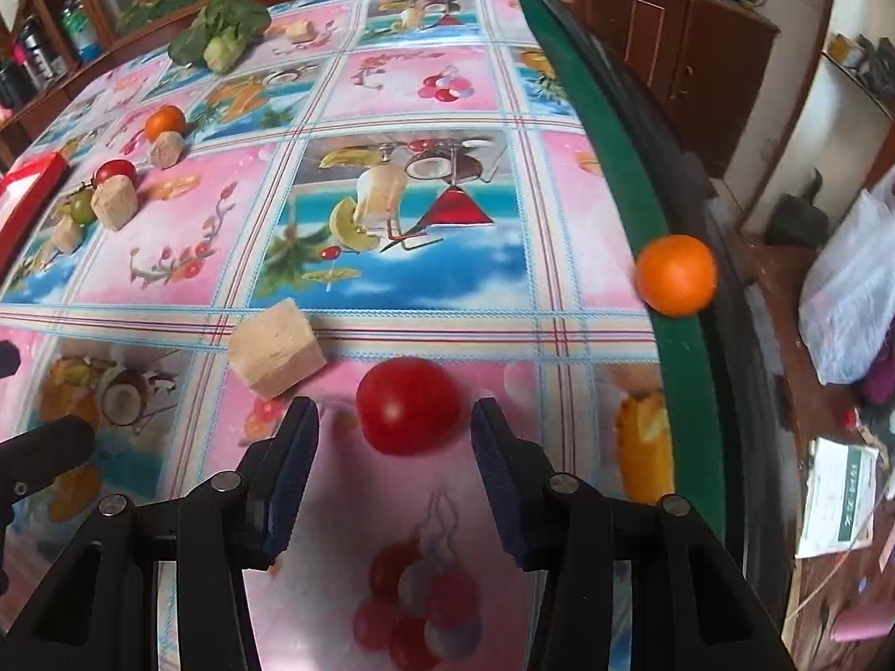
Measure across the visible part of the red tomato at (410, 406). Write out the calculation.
True span ≈ 3.0 cm
Edges: (410, 357), (410, 456)
Apparent span = 456 − 357 = 99 px
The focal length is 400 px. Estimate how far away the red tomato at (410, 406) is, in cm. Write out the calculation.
Depth = focal length × true span ÷ apparent span = 400 × 3.0 ÷ 99 = 12.1 cm
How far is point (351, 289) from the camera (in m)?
0.166
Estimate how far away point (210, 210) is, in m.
0.213
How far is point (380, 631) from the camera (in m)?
0.092
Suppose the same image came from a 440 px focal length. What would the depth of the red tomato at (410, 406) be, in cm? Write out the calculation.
Depth = focal length × true span ÷ apparent span = 440 × 3.0 ÷ 99 = 13.3 cm
